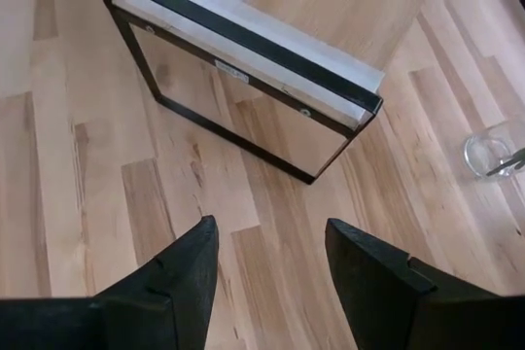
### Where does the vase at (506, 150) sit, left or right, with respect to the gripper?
right

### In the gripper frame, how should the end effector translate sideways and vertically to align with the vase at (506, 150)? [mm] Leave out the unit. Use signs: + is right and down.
(277, 39)

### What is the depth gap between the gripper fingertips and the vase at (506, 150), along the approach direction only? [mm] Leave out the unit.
239

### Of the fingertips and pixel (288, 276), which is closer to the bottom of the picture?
pixel (288, 276)

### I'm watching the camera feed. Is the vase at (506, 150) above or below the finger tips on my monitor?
above

